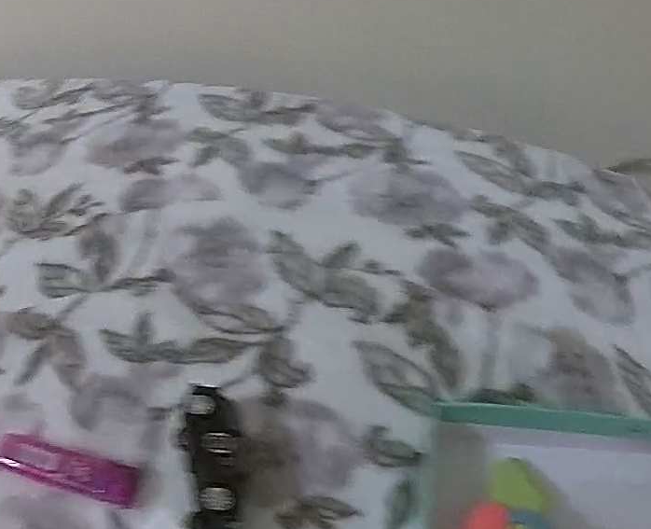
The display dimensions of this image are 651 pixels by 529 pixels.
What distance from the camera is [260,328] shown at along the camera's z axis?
303 millimetres

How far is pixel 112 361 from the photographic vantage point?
0.945ft

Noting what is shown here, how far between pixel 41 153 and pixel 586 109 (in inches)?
16.89

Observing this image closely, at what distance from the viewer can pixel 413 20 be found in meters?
0.415

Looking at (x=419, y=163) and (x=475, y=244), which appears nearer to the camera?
(x=475, y=244)

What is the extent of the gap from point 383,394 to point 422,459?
0.039 metres

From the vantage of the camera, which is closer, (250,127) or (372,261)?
(372,261)

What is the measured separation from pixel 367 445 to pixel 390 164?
0.688 feet

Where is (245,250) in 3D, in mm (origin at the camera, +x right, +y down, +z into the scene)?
(-47, -9, 339)

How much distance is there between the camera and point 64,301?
1.034 ft

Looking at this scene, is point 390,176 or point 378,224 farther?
point 390,176

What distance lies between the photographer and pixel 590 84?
1.318ft

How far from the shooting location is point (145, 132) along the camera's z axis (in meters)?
0.426

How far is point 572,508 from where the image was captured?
0.233 m

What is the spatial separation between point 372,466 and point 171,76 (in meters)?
0.404

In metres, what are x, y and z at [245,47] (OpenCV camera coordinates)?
(-0.071, -0.189, 0.467)

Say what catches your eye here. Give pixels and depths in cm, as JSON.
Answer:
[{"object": "black toy car", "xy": [213, 458], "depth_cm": 22.4}, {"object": "purple stick", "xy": [66, 467], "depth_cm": 23.8}, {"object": "flowered bedspread", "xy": [53, 248], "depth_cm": 34.5}]

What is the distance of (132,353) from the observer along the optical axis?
0.957ft
